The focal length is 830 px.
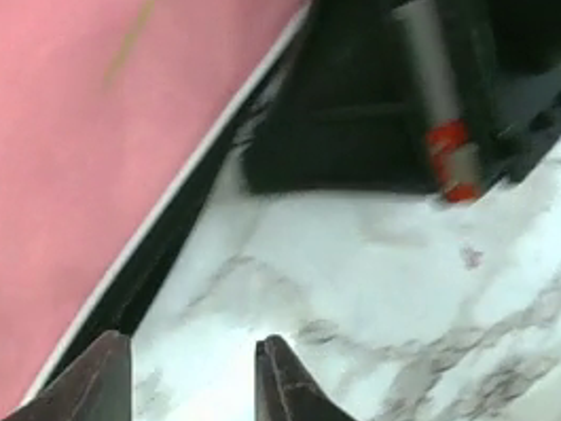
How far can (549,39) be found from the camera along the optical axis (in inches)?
7.26

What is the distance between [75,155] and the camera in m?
0.231

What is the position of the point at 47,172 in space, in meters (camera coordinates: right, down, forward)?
(-0.064, -0.010, 0.226)

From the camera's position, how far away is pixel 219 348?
265 mm

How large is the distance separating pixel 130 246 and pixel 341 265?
0.264 ft

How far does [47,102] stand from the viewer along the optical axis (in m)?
0.226

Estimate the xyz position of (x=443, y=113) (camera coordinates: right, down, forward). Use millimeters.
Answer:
(36, -22, 189)

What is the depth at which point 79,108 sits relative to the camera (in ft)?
0.759

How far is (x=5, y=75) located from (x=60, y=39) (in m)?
0.019

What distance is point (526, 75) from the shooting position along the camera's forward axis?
194 mm

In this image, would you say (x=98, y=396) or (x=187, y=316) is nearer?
(x=98, y=396)

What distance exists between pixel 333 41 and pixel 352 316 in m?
0.103

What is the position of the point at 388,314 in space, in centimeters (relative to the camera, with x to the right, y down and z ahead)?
(3.7, 3.6, 29.2)

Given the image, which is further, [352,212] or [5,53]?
[352,212]

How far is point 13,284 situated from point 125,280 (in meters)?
0.035

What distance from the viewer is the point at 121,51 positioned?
9.39 inches

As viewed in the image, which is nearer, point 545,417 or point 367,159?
point 367,159

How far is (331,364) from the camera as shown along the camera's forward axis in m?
0.281

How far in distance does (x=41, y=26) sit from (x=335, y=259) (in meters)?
0.123

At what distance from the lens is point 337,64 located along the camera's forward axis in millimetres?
226

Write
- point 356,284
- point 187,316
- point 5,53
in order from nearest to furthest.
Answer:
point 5,53, point 187,316, point 356,284

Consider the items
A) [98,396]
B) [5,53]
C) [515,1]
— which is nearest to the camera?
[98,396]

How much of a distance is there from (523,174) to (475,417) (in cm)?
13.1
